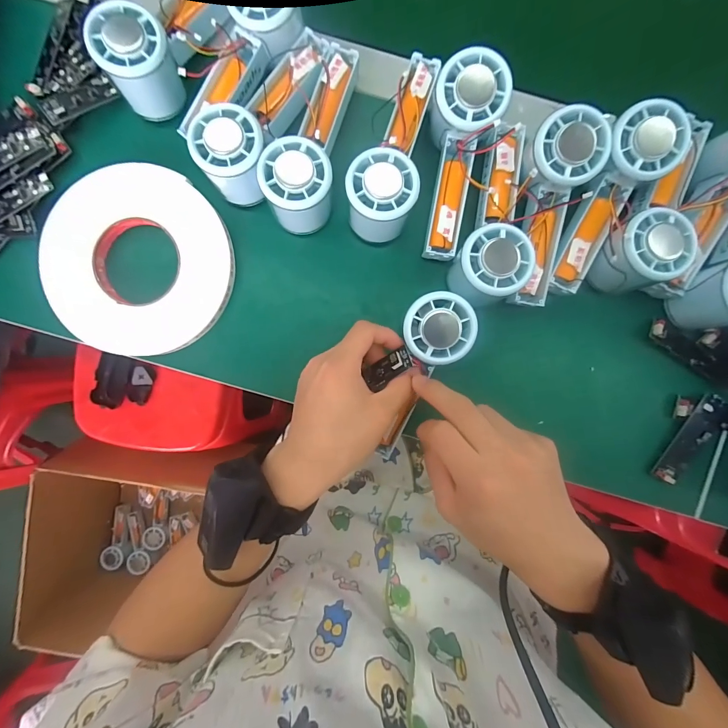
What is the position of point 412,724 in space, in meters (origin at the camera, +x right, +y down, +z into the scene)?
(0.026, 0.192, 0.190)

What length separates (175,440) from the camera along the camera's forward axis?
64.3cm

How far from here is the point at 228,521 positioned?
0.23 meters

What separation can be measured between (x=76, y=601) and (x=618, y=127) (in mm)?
1254

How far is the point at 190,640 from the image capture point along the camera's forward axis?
0.987 ft

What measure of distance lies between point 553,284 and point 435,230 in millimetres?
114

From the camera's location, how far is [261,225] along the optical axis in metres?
0.33

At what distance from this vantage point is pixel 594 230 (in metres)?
0.31

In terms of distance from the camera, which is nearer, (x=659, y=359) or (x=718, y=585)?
(x=659, y=359)

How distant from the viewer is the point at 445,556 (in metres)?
0.38

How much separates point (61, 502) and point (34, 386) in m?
0.25

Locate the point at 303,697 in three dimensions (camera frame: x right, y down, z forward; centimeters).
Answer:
(-3.6, 19.4, 20.7)

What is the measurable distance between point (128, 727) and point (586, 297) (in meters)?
0.47

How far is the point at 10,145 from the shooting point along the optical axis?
1.036 ft

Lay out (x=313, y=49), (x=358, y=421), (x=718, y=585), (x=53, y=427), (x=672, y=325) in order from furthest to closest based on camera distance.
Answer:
(x=53, y=427) > (x=718, y=585) > (x=672, y=325) > (x=313, y=49) > (x=358, y=421)

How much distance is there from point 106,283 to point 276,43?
26.0cm

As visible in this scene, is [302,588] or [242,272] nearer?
[302,588]

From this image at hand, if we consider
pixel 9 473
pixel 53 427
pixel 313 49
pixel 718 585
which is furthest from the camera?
pixel 53 427

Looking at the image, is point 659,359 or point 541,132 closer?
point 541,132

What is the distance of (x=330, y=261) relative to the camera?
342mm

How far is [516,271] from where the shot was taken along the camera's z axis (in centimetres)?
28.2

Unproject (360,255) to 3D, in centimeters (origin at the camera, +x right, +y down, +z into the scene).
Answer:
(-0.4, -10.5, 34.2)

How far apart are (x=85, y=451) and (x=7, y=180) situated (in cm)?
65.4
